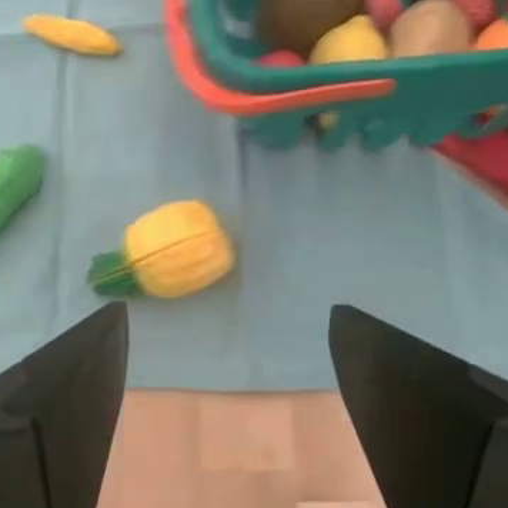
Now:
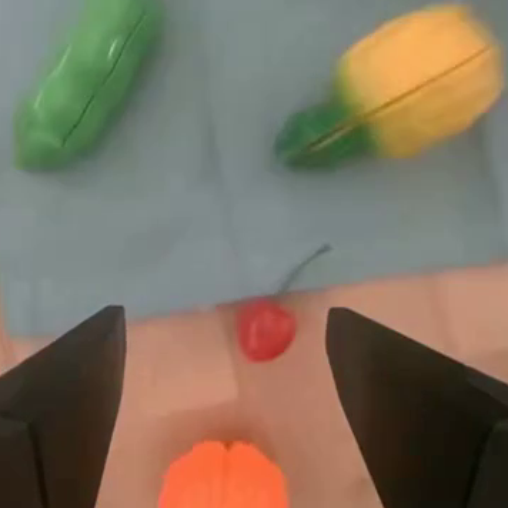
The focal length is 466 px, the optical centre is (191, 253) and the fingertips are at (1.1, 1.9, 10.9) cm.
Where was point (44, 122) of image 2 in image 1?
out of view
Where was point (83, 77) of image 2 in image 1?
out of view
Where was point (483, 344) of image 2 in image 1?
[226, 463]
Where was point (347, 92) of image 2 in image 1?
[123, 246]
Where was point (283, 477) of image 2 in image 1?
out of view
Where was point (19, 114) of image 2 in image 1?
out of view
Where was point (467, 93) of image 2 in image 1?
[191, 260]
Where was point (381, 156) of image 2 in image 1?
[147, 295]
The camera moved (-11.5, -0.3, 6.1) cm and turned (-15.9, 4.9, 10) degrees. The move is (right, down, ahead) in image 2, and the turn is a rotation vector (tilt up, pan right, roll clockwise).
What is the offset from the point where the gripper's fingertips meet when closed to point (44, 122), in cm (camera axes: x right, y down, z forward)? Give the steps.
Match in image 1: out of view, so can't triangulate
Estimated depth ≈ 17.5 cm
Right of the camera = (x - centre x) · depth / focal length = (44 - 191) · 17.5 / 466 = -5.5 cm
Down from the camera = (y - centre y) · depth / focal length = (122 - 253) · 17.5 / 466 = -4.9 cm
From the fingertips = (right, down, depth) - fingertips = (-5.5, -4.9, 17.5) - (1.1, 1.9, 10.9) = (-6.6, -6.8, 6.6) cm
If I closed now, would that point be between the fingertips? no
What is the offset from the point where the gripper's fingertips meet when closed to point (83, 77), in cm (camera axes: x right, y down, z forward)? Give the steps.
Match in image 1: out of view, so can't triangulate
Estimated depth ≈ 17.4 cm
Right of the camera = (x - centre x) · depth / focal length = (83 - 191) · 17.4 / 466 = -4.0 cm
Down from the camera = (y - centre y) · depth / focal length = (77 - 253) · 17.4 / 466 = -6.6 cm
From the fingertips = (right, down, depth) - fingertips = (-4.0, -6.6, 17.4) - (1.1, 1.9, 10.9) = (-5.1, -8.5, 6.5) cm
If I closed now, would that point be between the fingertips? no
